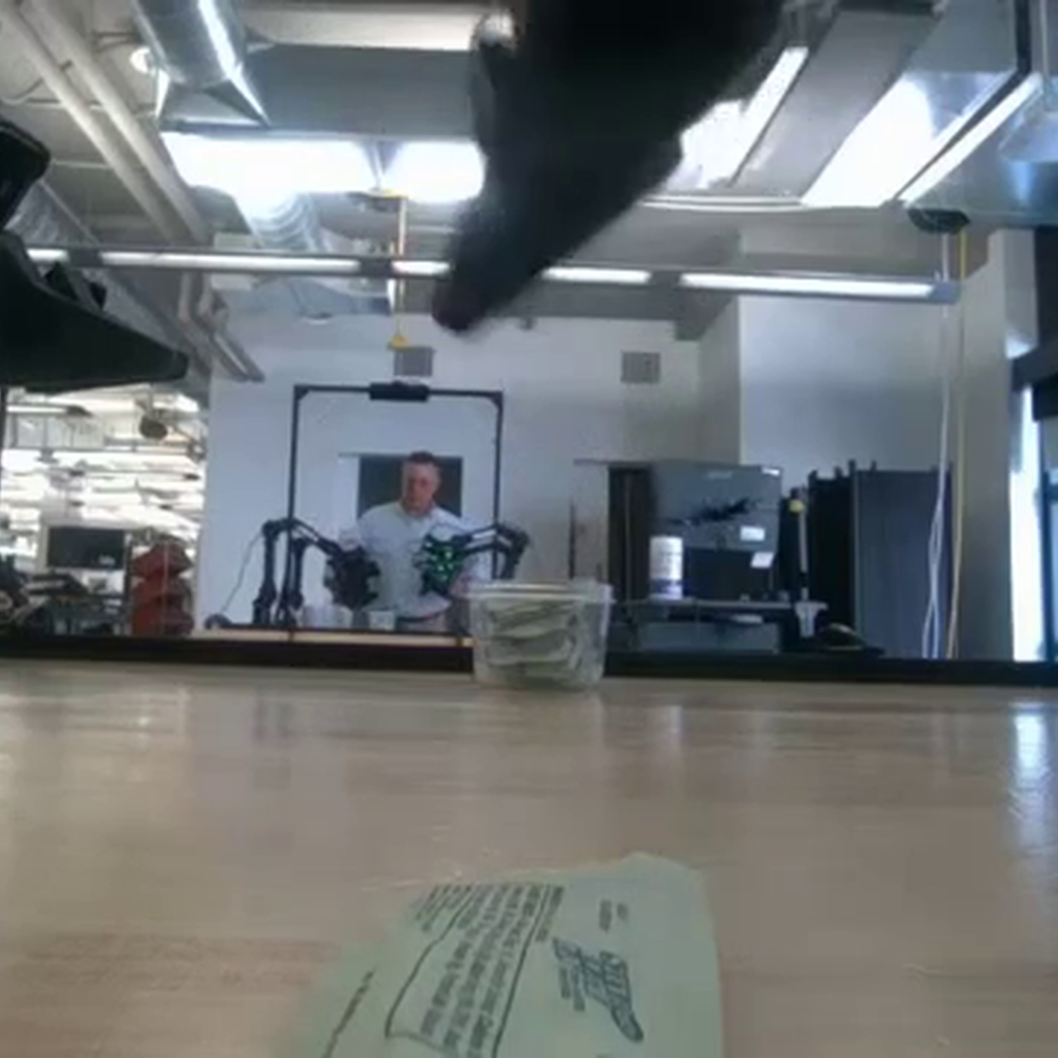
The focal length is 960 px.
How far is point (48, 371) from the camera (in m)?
0.381
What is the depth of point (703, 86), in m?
0.191
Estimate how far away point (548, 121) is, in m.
0.196
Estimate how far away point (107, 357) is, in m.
0.387
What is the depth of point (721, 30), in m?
0.184
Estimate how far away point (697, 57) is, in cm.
19.0
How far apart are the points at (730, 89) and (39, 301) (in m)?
0.290
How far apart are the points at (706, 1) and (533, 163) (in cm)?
4.3
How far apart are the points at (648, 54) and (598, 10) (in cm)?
1.3
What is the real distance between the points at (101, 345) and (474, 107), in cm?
18.8
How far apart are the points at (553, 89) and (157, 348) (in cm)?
24.5
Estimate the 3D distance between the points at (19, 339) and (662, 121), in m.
0.292
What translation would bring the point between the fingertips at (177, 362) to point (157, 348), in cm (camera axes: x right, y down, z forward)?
-0.4, -0.4, -1.3
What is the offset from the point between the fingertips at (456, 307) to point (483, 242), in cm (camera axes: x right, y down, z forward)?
0.6, -1.0, -1.6
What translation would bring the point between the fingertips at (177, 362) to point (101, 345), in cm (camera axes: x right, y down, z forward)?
-2.5, -0.4, -1.8
